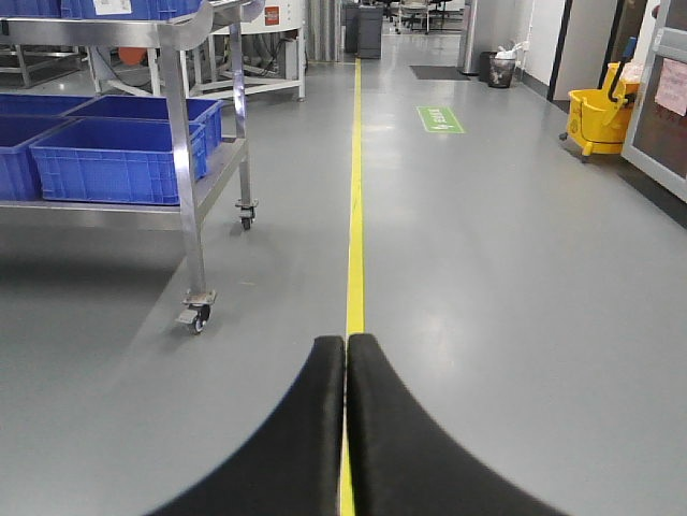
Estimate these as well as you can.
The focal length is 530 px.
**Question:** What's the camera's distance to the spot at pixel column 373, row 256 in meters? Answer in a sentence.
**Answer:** The z-distance from the camera to the spot at pixel column 373, row 256 is 2.15 meters.

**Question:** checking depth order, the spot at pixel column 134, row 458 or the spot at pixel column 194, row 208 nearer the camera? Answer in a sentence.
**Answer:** Of the spot at pixel column 134, row 458 and the spot at pixel column 194, row 208, the lower depth value goes to the spot at pixel column 134, row 458.

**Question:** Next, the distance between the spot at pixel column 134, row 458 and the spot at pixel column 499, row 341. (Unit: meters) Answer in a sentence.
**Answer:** The distance separating the spot at pixel column 134, row 458 and the spot at pixel column 499, row 341 is roughly 1.08 meters.

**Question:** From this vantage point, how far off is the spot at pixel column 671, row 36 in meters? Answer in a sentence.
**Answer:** The range from the camera to the spot at pixel column 671, row 36 is 2.57 meters.

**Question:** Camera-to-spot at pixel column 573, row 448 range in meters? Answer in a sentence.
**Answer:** The z-distance from the camera to the spot at pixel column 573, row 448 is 1.31 meters.

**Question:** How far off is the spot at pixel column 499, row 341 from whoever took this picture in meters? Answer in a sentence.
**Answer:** In camera coordinates, the spot at pixel column 499, row 341 has a depth of 1.68 meters.

